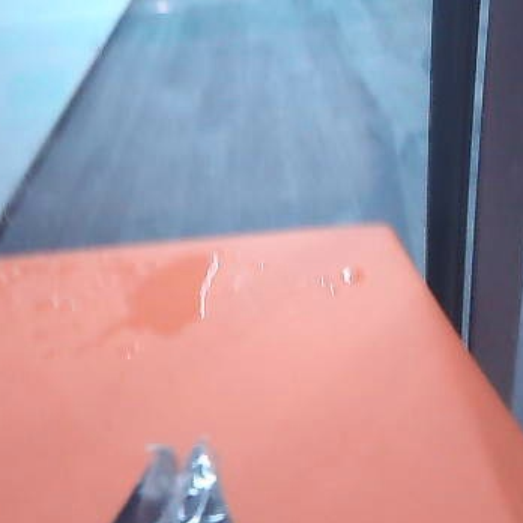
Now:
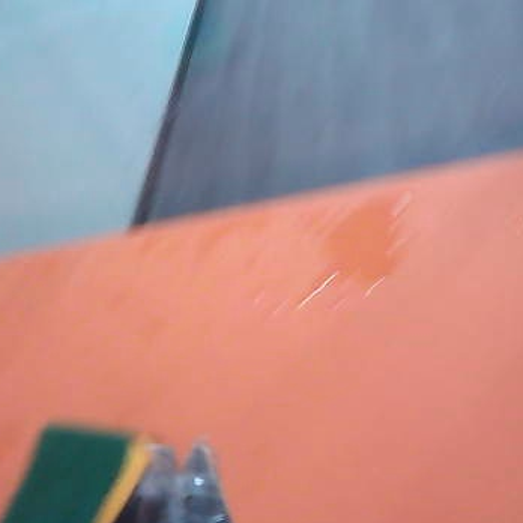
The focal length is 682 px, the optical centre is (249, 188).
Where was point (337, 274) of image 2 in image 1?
[132, 323]
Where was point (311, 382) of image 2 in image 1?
[77, 430]
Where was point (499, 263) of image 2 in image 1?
[301, 321]
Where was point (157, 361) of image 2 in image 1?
out of view
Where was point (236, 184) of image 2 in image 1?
hidden
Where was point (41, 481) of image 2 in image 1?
out of view
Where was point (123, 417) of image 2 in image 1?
out of view
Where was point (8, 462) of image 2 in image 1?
out of view
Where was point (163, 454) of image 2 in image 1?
out of view
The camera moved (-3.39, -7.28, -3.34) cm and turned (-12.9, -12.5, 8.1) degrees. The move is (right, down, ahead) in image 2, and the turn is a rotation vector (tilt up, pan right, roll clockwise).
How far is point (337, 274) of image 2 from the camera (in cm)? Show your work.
Same point in image 1: (132, 323)
Lens distortion: small
With the camera's turn undone = (132, 323) rotated by (12.9, 12.5, -8.1) degrees = (292, 171)
Disparity in y = 171 - 274 = -103 px
Pixels from centre = 171 - 188 = -17 px
Depth = (focal length × move down - pixels from centre × move ahead) / disparity = (682 × (-7.28) - (-17) × (-3.34)) / (-103) = (-4964.96 - 56.78) / (-103) = -5021.74 / (-103) = 48.8 cm
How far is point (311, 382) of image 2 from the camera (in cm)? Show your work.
Same point in image 1: (77, 430)
Lens distortion: small
With the camera's turn undone = (77, 430) rotated by (12.9, 12.5, -8.1) degrees = (257, 273)
Disparity in y = 273 - 382 = -109 px
Pixels from centre = 273 - 188 = 85 px
Depth = (focal length × move down - pixels from centre × move ahead) / disparity = (682 × (-7.28) - 85 × (-3.34)) / (-109) = (-4964.96 - (-283.9)) / (-109) = -4681.06 / (-109) = 42.9 cm
